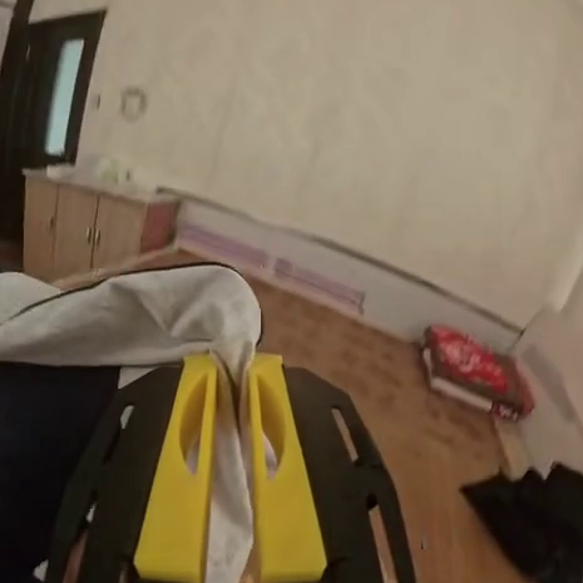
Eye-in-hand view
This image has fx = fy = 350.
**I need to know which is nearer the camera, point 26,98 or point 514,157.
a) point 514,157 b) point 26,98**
a

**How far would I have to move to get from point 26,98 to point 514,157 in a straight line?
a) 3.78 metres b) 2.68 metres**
a

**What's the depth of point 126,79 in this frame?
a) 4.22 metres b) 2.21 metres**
b

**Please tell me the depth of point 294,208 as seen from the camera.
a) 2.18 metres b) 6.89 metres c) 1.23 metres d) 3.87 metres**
a

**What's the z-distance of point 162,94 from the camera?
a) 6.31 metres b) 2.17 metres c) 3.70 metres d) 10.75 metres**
b

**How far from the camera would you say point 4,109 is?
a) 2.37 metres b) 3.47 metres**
a

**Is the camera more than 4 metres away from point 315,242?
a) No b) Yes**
a

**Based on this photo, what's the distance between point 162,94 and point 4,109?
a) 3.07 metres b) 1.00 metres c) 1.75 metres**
c

